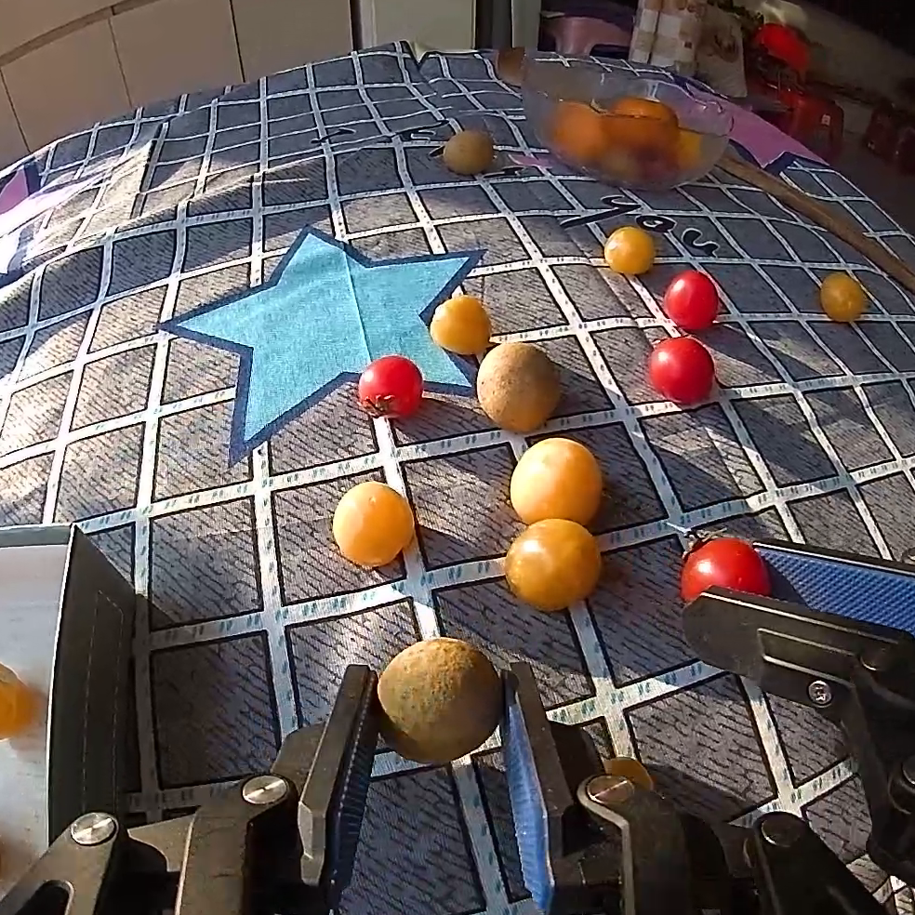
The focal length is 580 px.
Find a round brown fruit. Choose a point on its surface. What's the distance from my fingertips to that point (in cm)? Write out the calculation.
Where the fingertips would meet: pixel (438, 682), depth ≈ 13.1 cm
Round brown fruit: pixel (438, 716), depth ≈ 10.3 cm
Ahead = object depth - fingertip depth = 10.3 - 13.1 = -2.8 cm
Right of the fingertips ≈ 0.0 cm
Down from the fingertips ≈ -0.1 cm
Total distance = √(ahead² + right² + down²) = √((-2.8)² + 0.0² + (-0.1)²) = 2.8 cm
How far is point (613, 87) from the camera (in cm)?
26.2
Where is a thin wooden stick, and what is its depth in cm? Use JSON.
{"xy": [897, 270], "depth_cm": 24.1}
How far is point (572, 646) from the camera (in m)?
0.142
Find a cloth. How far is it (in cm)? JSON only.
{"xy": [332, 326], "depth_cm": 20.1}
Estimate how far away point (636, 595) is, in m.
0.149
